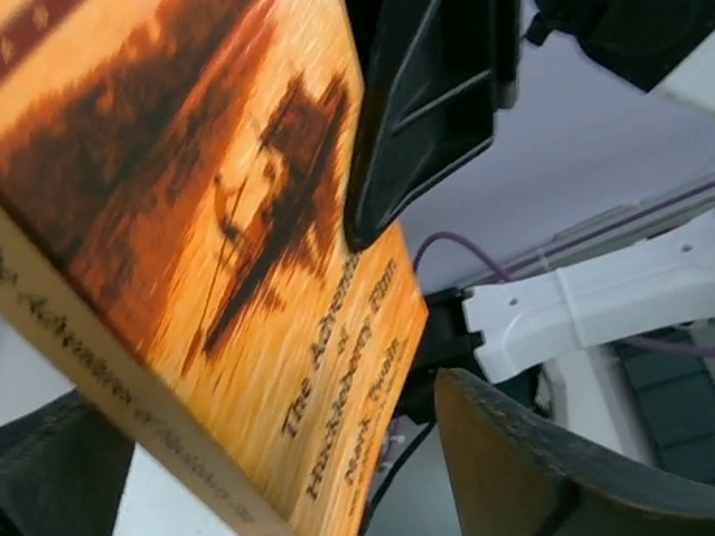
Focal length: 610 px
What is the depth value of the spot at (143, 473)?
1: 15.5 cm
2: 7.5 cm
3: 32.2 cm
3
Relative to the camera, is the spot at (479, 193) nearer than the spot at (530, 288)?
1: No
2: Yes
1
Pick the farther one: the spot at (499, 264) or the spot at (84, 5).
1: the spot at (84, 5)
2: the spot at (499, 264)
2
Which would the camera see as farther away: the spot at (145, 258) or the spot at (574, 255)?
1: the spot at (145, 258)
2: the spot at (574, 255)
2
